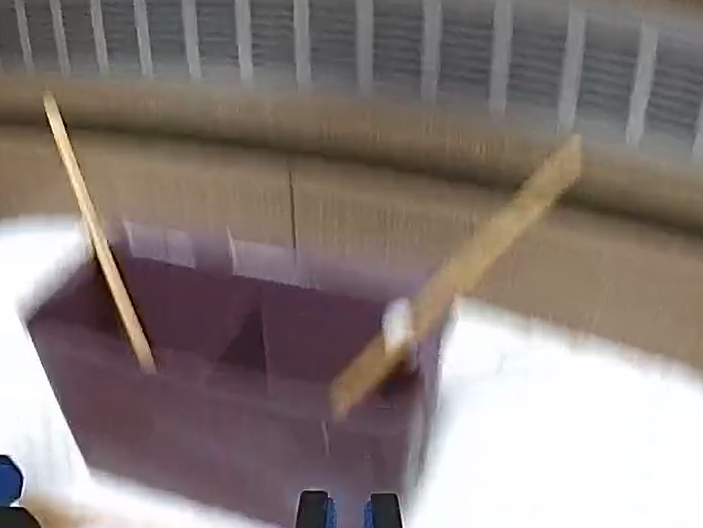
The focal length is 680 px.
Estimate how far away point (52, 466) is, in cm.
35.0
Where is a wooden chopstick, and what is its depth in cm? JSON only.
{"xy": [56, 126], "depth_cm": 33.3}
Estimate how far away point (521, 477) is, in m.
0.34
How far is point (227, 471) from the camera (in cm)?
30.1
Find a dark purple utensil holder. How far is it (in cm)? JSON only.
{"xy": [253, 330], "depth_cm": 33.6}
